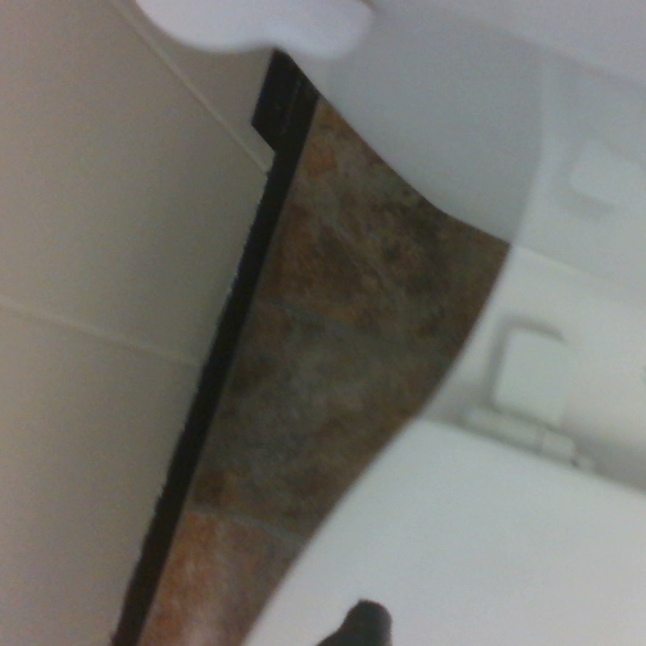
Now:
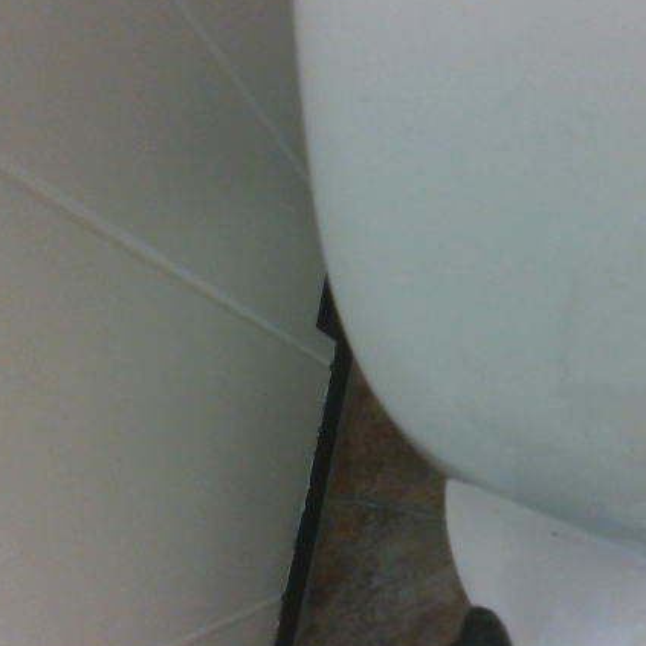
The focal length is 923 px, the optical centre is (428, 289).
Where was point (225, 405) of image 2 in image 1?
[146, 149]
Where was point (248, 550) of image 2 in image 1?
[164, 297]
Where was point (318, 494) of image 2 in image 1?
[247, 291]
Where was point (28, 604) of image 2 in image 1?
out of view
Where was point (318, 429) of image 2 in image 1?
[251, 230]
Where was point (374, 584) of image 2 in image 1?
[291, 381]
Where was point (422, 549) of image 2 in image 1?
[336, 356]
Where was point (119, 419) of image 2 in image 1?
[34, 100]
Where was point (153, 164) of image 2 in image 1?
out of view
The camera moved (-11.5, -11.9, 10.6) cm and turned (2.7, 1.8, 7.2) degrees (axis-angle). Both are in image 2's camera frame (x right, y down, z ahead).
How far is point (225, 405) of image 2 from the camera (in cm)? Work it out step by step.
Match in image 1: (146, 149)
Lens distortion: small
With the camera's turn undone = (146, 149) rotated by (-2.7, -1.8, -7.2) degrees = (103, 230)
Parallax in y = 230 − 405 = -175 px
Pixels from centre = 230 − 289 = -59 px
Depth = (focal length × move down − pixels from centre × move ahead) ÷ parallax = (923 × (-11.9) − (-59) × 10.6) ÷ (-175) = (-10983.7 − (-625.4)) ÷ (-175) = -10358.3 ÷ (-175) = 59.2 cm
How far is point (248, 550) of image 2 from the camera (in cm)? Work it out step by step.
Match in image 1: (164, 297)
Lens distortion: small
With the camera's turn undone = (164, 297) rotated by (-2.7, -1.8, -7.2) degrees = (138, 376)
Parallax in y = 376 − 550 = -174 px
Pixels from centre = 376 − 289 = 87 px
Depth = (focal length × move down − pixels from centre × move ahead) ÷ parallax = (923 × (-11.9) − 87 × 10.6) ÷ (-174) = (-10983.7 − 922.2) ÷ (-174) = -11905.9 ÷ (-174) = 68.4 cm
